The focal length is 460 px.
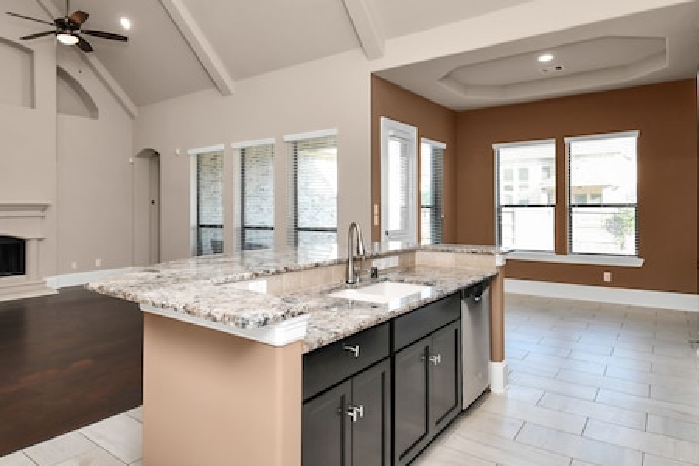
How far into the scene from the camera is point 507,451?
2713mm

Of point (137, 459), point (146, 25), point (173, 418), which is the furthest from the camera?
point (146, 25)

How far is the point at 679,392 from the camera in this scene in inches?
144

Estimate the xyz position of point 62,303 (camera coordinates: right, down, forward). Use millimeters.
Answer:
(-3944, 969, 5985)

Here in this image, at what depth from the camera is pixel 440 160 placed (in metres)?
7.14

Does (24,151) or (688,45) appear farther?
(24,151)

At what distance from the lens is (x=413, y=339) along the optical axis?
236cm

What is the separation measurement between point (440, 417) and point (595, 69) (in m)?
5.26

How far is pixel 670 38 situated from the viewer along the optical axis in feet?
15.1

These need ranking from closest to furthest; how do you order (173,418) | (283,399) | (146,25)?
(283,399) < (173,418) < (146,25)

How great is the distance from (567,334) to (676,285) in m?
2.20

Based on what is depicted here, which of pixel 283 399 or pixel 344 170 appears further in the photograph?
pixel 344 170

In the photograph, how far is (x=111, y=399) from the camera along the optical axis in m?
3.15

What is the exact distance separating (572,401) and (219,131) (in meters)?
5.52

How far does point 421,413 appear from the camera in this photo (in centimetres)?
249

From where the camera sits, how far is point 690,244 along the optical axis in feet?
20.2

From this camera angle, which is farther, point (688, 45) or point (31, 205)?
point (31, 205)

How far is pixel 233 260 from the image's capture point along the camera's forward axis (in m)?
2.54

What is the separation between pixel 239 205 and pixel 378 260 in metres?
4.00

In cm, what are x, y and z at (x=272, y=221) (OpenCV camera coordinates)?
(-112, -18, 650)

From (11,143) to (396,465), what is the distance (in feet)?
22.9

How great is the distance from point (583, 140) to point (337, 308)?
5798mm

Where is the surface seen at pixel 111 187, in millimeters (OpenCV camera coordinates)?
(-4309, -827, 7828)
